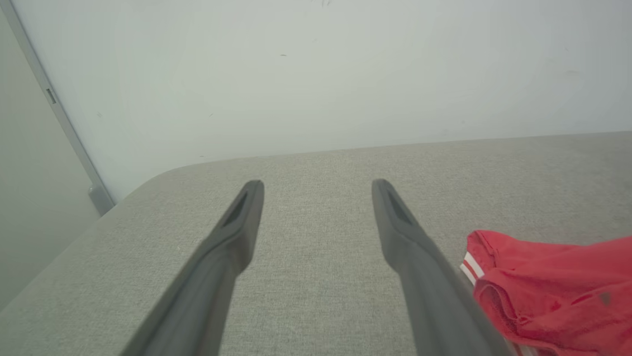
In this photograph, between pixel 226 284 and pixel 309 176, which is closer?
pixel 226 284

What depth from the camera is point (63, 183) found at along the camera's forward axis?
739mm

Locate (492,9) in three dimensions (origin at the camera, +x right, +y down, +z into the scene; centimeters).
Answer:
(36.9, -35.4, 53.0)

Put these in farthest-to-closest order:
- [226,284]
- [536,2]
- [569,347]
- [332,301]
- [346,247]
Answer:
[536,2]
[346,247]
[332,301]
[569,347]
[226,284]

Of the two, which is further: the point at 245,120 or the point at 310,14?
the point at 245,120

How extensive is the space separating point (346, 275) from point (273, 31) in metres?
0.55

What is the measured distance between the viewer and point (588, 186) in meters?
0.30

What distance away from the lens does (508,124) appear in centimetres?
64.9

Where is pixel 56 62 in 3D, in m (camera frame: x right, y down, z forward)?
(-0.654, -0.290, 0.671)

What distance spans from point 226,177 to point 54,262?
248mm

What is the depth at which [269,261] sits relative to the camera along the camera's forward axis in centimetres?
28.0

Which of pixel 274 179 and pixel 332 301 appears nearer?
pixel 332 301

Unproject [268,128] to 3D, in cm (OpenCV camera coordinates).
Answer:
(-12.3, -12.9, 71.0)

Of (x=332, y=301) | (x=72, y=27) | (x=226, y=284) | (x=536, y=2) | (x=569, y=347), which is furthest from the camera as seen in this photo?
(x=72, y=27)

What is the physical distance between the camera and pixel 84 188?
80.1 centimetres

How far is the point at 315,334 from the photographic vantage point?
214 millimetres

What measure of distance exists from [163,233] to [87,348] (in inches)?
5.58

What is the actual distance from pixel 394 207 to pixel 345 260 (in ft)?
0.62

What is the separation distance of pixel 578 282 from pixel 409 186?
0.668 feet

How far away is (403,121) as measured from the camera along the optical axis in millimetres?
666

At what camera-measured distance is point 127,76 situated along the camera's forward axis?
0.68 meters

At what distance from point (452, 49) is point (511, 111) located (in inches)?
8.70

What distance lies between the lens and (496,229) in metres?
0.27
